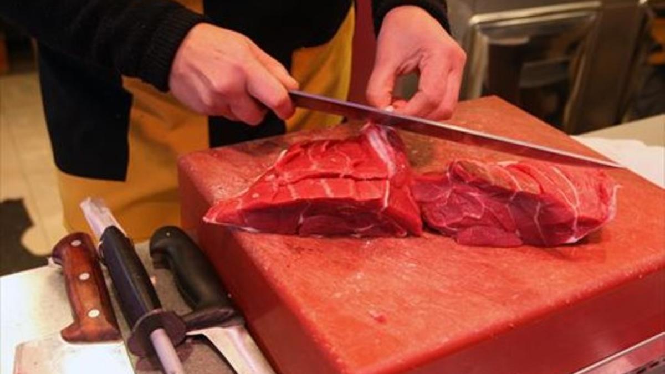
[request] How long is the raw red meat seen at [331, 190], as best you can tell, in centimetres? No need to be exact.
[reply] about 18 cm
